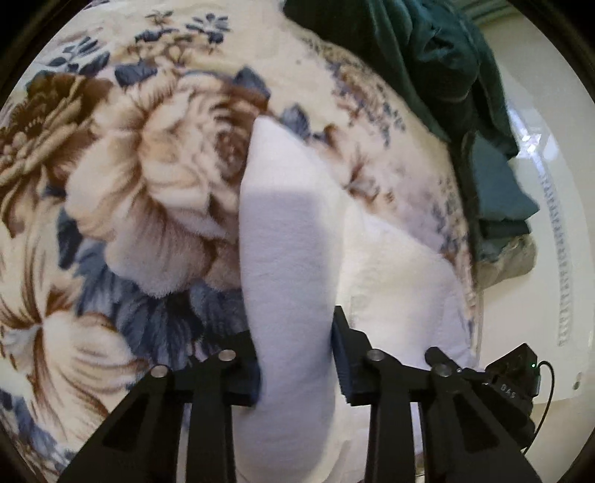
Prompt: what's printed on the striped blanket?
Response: It's floral, not striped

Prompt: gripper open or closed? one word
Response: Open

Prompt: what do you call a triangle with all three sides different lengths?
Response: It's called a scalene triangle.

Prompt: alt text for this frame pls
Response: A black two-finger gripper reaches around a fold of white cloth on a flower-patterned blanket.

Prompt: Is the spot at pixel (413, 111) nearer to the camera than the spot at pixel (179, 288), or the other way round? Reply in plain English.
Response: The spot at pixel (179, 288) is the nearer one.

